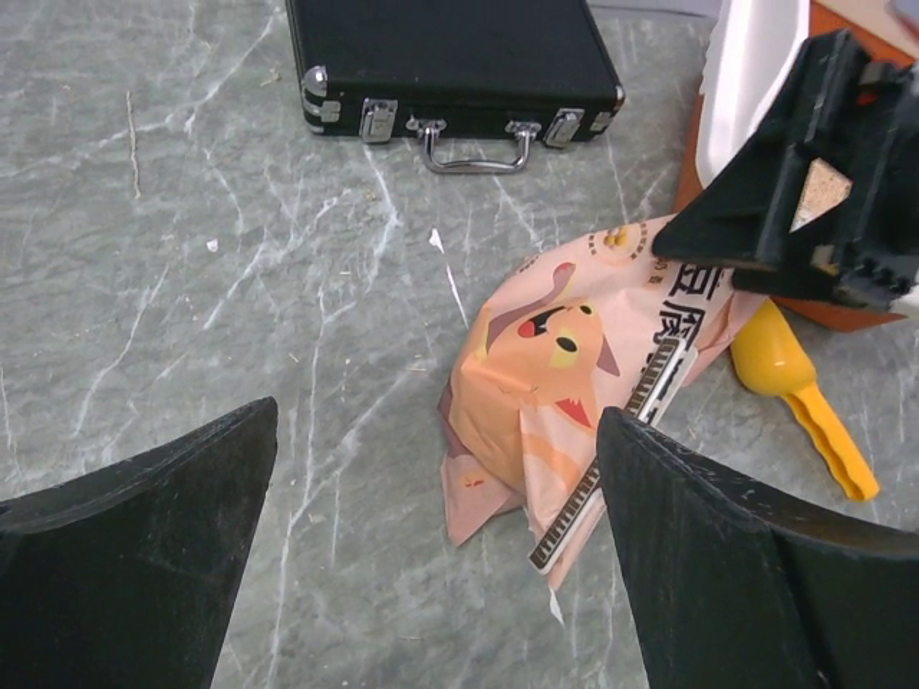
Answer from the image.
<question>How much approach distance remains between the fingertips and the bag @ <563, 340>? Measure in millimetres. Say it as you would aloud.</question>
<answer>one hundred forty millimetres</answer>
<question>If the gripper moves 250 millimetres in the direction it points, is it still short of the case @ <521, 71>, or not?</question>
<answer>yes</answer>
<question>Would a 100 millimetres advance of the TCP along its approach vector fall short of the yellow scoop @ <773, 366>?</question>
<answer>yes</answer>
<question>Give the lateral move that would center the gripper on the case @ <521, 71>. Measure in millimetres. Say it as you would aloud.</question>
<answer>right fifty-eight millimetres</answer>
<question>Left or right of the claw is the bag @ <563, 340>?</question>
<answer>right</answer>
